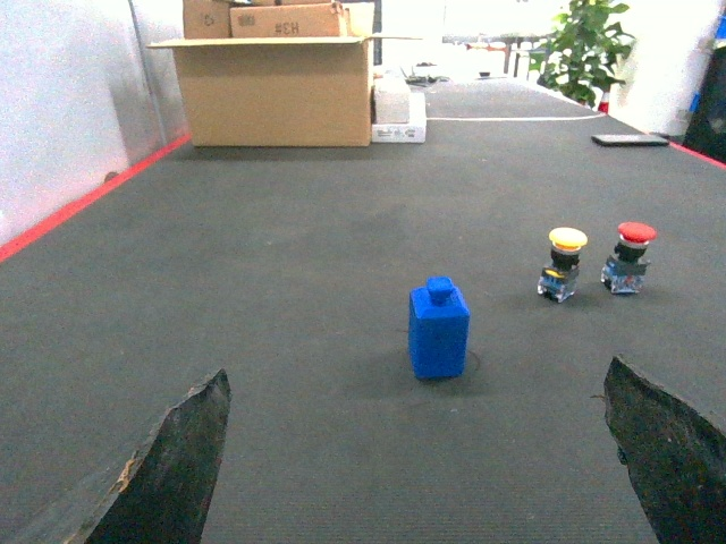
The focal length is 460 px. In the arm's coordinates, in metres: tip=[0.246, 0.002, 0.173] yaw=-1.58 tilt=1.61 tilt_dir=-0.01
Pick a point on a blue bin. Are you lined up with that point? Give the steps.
Blue bin: pixel (437, 308)
Spot straight below the gripper: below the image
Error right in the image ≈ 0.046 m
Error up in the image ≈ 0.257 m
Image right, in the arm's axes = (cos(yaw), sin(yaw)) = (cos(-1.58), sin(-1.58)) = (-0.009, -1.000)
Image up, in the arm's axes = (-sin(yaw), cos(yaw)) = (1.000, -0.009)
Move = error right * image right + error up * image up = 0.046 * (-0.009, -1.000) + 0.257 * (1.000, -0.009) = (0.257, -0.048) m
Target = tip + move = (0.246, 0.002) + (0.257, -0.048) = (0.503, -0.046) m
Length of the move = sqrt(0.257^2 + (-0.048)^2) = 0.261 m
Lined up (within 0.02 m)? 0.261 >= 0.02, so no
